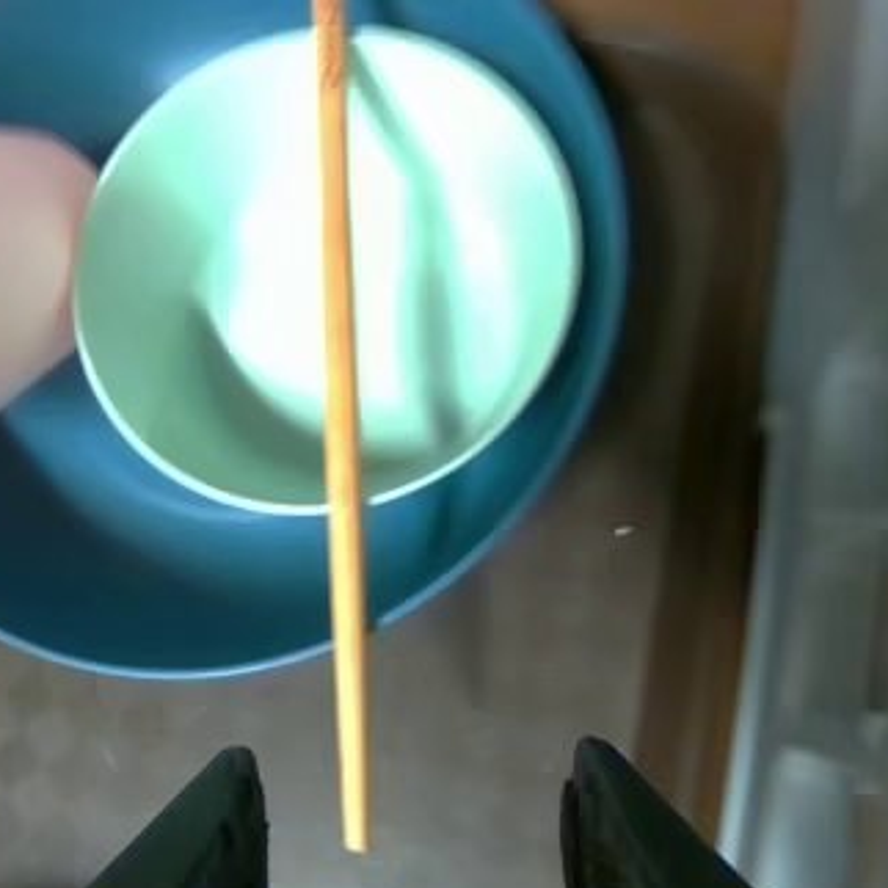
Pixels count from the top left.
Operator: how to center the jaws on the wooden chopstick at (x=340, y=244)? left or right, up or down, how much
Robot: 0.013 meters left / 0.039 meters up.
Operator: How far does the hand need to go straight ahead to be even with the wooden chopstick at (x=340, y=244)?
Robot: 0.131 meters.
